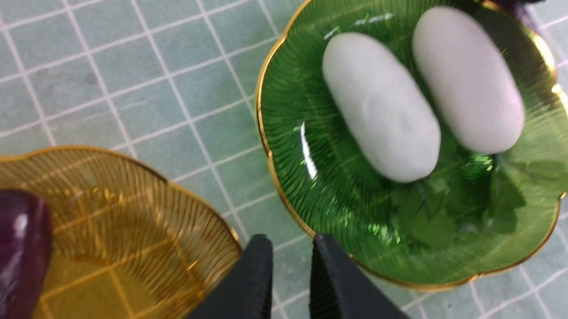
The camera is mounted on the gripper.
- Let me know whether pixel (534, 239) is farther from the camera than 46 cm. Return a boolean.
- False
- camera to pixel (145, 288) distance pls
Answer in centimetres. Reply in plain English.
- Roughly 28.3 cm.
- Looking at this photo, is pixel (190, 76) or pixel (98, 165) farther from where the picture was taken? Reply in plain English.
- Pixel (190, 76) is deeper.
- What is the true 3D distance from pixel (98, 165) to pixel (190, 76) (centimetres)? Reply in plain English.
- 10.1 cm or so.
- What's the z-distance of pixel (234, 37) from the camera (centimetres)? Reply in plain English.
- Estimated at 33.0 cm.
